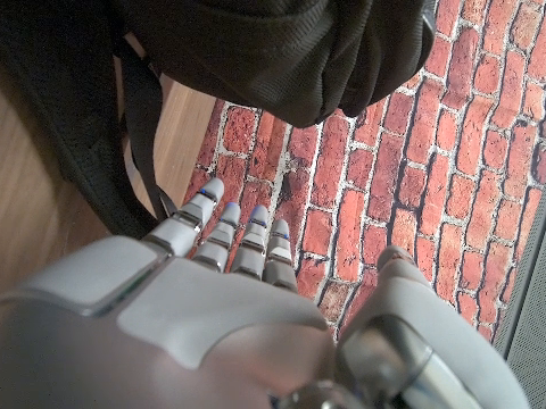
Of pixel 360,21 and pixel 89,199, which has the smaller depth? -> Pixel 360,21
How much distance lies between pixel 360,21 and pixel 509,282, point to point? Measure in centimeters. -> Roughly 78.9 cm
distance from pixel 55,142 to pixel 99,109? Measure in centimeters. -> Roughly 3.5 cm
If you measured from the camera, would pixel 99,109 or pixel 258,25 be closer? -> Pixel 258,25
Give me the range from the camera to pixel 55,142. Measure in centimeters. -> Roughly 13.6 cm
